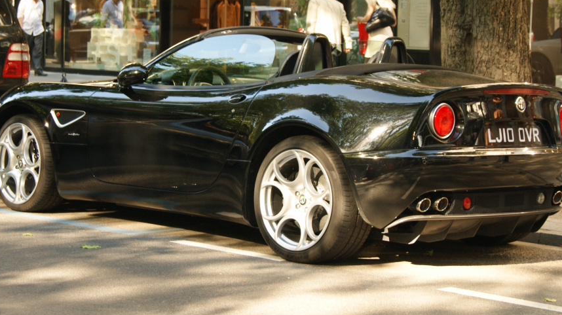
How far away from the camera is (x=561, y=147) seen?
228 inches

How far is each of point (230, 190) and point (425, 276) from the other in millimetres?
1285

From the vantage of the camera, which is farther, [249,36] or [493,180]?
[249,36]

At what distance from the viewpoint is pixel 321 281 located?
5.28 metres

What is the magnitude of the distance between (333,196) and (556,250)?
198cm

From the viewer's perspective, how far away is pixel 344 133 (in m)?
5.39

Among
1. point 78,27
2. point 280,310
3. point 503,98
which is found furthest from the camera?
point 78,27

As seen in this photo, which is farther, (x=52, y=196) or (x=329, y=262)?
(x=52, y=196)

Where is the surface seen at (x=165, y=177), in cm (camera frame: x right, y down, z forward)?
(-76, 13, 628)

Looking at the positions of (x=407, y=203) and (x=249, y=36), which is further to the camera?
(x=249, y=36)

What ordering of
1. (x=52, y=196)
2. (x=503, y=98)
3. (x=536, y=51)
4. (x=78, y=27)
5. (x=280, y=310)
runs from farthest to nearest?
(x=78, y=27) → (x=536, y=51) → (x=52, y=196) → (x=503, y=98) → (x=280, y=310)

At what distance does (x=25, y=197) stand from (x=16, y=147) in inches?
15.7

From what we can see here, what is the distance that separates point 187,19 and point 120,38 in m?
1.56

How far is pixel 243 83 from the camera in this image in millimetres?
6187

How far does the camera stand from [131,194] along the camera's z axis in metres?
6.50

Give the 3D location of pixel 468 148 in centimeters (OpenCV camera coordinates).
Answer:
(102, -5, 532)

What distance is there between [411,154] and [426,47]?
11.1 meters

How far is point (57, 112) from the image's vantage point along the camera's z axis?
6.95m

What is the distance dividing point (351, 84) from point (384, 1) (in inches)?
365

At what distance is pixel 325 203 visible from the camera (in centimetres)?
555

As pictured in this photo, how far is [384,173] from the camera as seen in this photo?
5.22 meters

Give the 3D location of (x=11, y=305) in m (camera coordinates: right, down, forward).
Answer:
(-1.30, 0.72, 4.64)

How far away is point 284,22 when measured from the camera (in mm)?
17457
